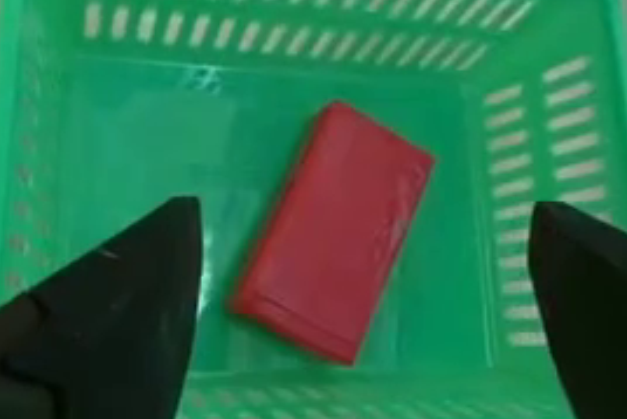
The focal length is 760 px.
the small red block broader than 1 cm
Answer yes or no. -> Yes.
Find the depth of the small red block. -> Roughly 20.3 cm.
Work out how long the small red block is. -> 6.2 cm or so.
